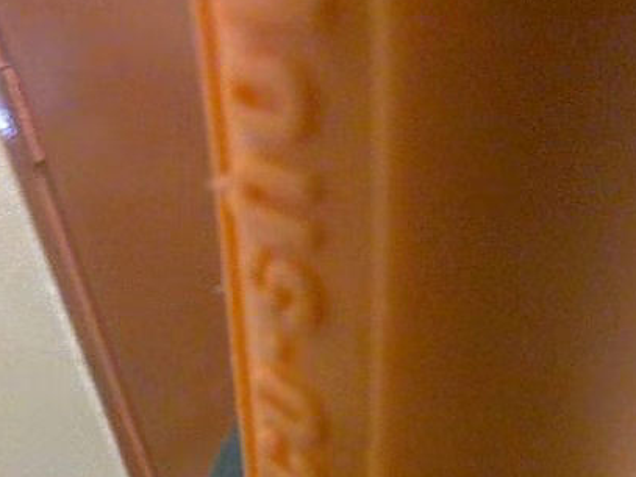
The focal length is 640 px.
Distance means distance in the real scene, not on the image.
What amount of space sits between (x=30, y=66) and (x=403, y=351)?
2.202ft

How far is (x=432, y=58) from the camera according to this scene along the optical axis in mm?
44

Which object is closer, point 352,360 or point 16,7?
point 352,360

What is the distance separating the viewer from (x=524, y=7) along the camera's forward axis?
4.2cm

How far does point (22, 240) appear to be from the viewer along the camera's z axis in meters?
0.716

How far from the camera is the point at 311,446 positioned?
2.34 inches

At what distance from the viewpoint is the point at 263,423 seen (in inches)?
2.50

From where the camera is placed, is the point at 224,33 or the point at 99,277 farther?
the point at 99,277

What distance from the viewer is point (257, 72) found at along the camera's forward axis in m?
0.050

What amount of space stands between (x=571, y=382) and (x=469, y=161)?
21 mm

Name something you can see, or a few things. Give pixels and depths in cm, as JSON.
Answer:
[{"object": "orange broom handle", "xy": [475, 276], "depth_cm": 4.8}]

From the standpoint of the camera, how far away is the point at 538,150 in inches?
1.75

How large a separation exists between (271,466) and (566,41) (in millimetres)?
49

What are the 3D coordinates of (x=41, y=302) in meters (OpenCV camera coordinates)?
(-0.329, 0.077, 0.746)

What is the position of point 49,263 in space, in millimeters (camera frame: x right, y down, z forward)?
(-303, 29, 713)

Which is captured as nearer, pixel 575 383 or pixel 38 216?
pixel 575 383

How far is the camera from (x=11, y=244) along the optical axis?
0.721m
